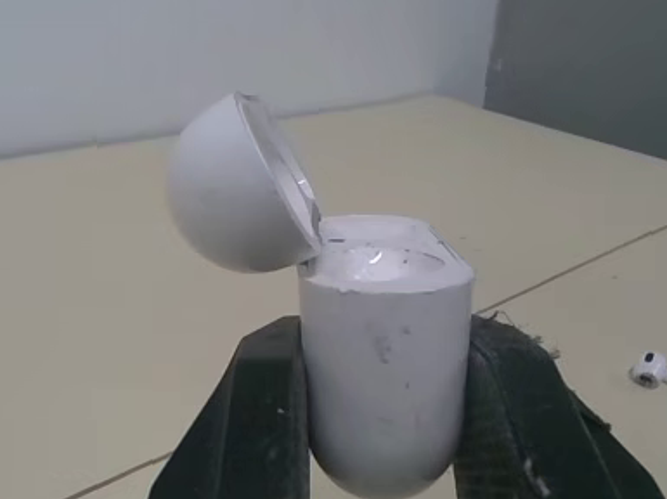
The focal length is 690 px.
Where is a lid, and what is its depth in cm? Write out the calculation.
Pixel: (243, 207)
Edge pixels: (201, 113), (272, 269)
Span in pixels = √((272 − 201)² + (269 − 113)²) = 171 px
Real span ≈ 2.0 cm
Distance = focal length × real span ÷ span in pixels = 690 × 2.0 ÷ 171 = 8.1 cm
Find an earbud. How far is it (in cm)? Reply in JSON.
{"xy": [652, 371], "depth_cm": 31.6}
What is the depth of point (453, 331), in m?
0.076
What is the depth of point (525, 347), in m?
0.080
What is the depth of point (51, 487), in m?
0.247
